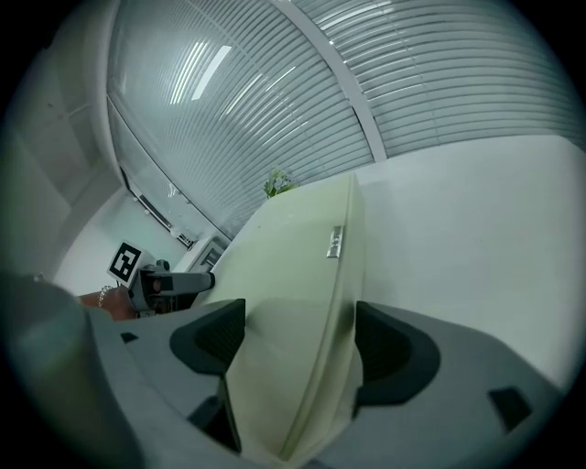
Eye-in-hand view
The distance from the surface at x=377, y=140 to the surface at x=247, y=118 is 38.9 cm.
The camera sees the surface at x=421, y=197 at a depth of 16.8 cm.
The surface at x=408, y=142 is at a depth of 25.1 cm.
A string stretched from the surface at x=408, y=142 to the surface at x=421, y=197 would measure 21.0 cm.
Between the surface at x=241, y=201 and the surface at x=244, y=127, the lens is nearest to the surface at x=244, y=127.
